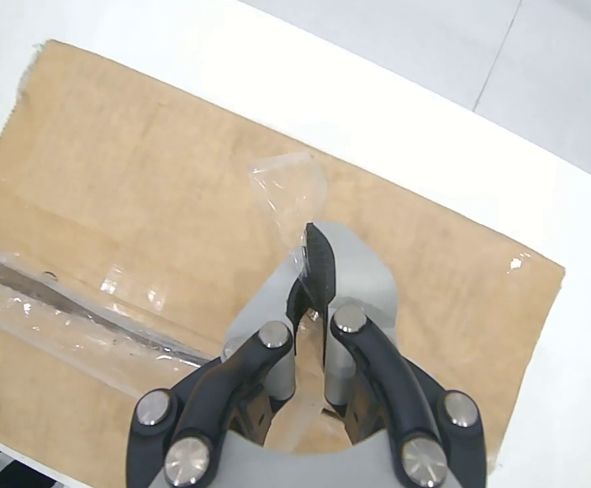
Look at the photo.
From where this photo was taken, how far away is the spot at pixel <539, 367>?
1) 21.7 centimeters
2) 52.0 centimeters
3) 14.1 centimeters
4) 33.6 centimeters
4) 33.6 centimeters
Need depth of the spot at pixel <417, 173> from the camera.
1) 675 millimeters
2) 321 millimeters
2) 321 millimeters
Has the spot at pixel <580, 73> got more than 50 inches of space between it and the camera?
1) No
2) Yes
1) No
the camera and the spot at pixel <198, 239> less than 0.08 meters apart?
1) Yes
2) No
2) No
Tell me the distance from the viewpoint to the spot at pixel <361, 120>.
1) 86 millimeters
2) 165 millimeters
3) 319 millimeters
3) 319 millimeters
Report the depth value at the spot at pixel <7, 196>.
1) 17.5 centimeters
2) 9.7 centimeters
1) 17.5 centimeters
